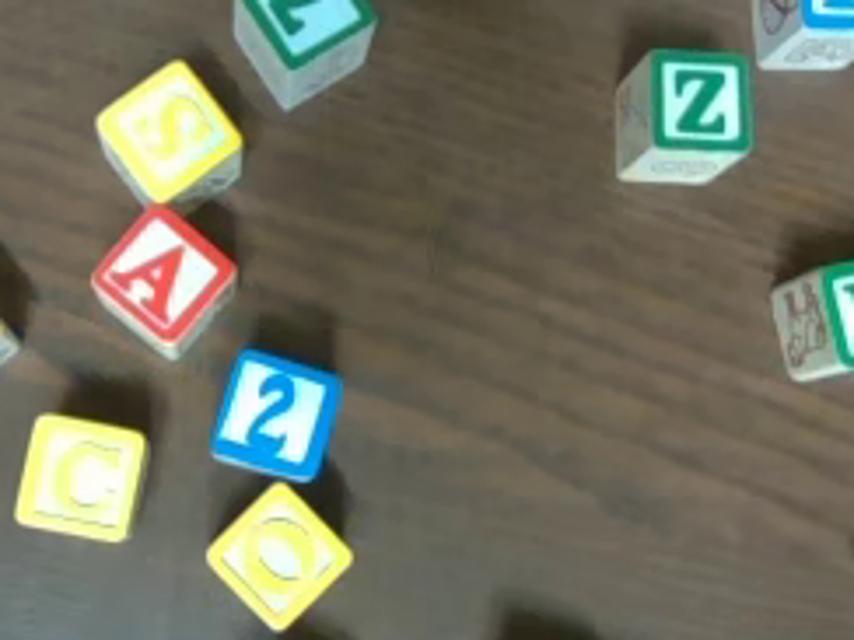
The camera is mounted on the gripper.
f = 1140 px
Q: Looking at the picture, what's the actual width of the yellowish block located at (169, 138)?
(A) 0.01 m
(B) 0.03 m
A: (B)
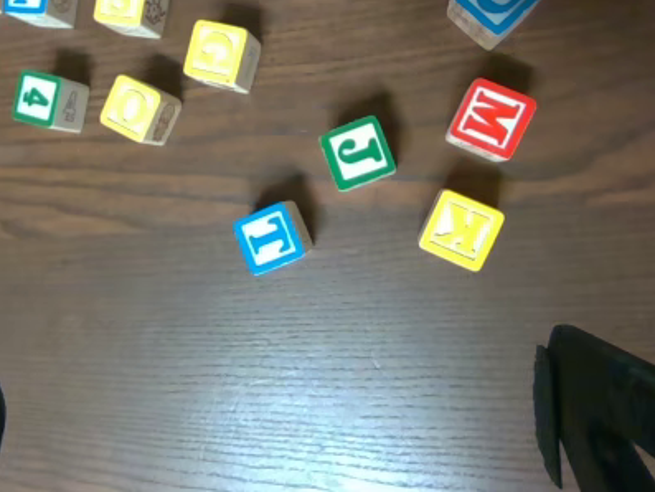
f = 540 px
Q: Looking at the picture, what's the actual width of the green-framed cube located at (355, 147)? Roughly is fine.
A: 0.03 m
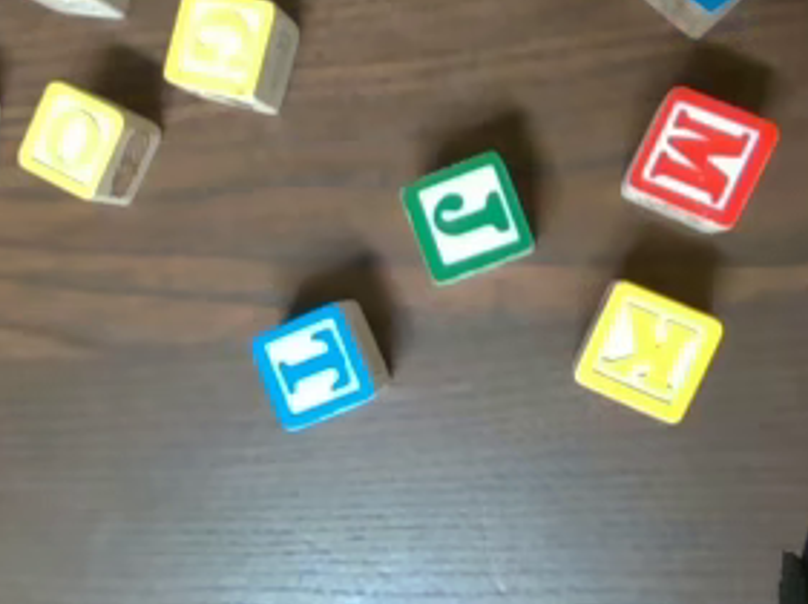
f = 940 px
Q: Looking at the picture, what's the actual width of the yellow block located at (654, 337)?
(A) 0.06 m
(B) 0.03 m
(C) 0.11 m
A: (B)
